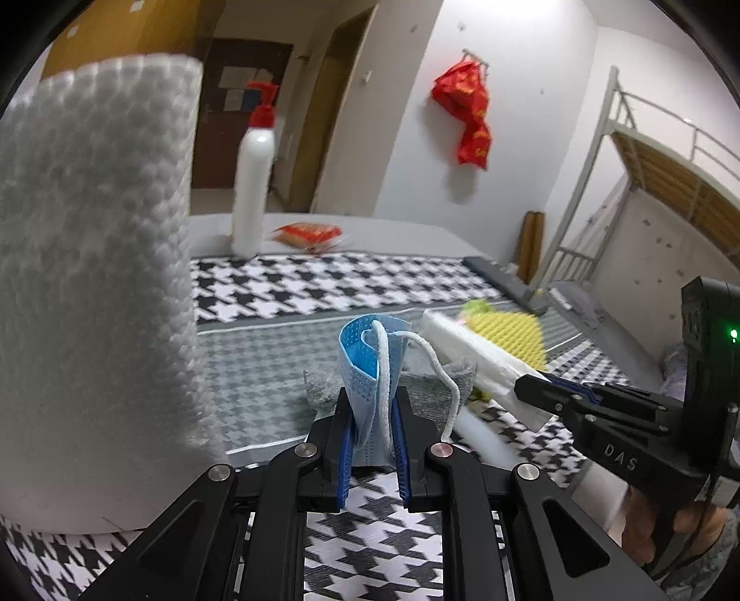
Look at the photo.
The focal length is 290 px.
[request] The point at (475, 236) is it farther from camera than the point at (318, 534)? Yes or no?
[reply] Yes.
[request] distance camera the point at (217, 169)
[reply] Approximately 2.82 metres.
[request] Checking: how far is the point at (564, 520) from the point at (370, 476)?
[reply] The distance is about 0.12 metres.
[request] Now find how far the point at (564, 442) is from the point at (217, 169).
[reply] 3.94 metres
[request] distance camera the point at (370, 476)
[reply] The point at (370, 476) sits about 0.15 metres away.
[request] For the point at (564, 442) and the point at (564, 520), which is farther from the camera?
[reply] That would be the point at (564, 442).
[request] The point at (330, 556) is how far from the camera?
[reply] I'd say 0.10 metres.
